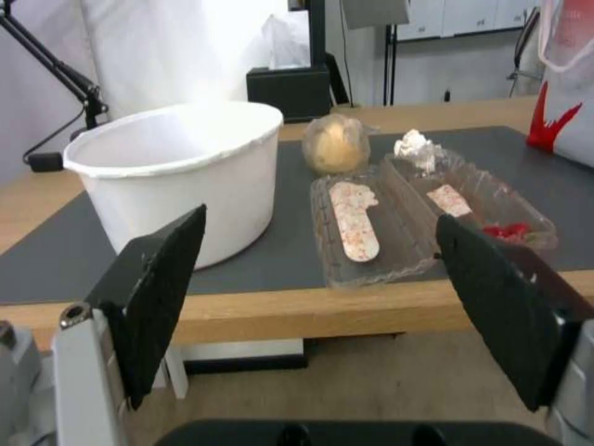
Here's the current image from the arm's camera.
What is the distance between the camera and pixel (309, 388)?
118.5cm.
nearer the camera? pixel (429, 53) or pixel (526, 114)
Pixel (526, 114).
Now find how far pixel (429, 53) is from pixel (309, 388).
267.3cm.
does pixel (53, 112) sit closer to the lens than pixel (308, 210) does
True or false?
False.
